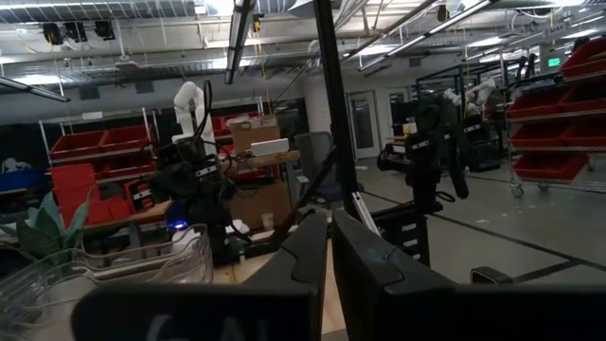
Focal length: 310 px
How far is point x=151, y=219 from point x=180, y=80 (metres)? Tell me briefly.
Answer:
The distance separating point x=151, y=219 and point x=180, y=80 is roughly 2.96 metres.
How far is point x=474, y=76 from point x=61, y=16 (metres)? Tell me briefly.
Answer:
The distance separating point x=474, y=76 and point x=61, y=16 is roughly 5.21 metres.
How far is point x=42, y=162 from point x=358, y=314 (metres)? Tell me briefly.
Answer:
The distance separating point x=42, y=162 and point x=358, y=314 is roughly 4.68 metres.
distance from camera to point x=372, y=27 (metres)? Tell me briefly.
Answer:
From the viewpoint of this photo, point x=372, y=27 is 4.19 metres away.
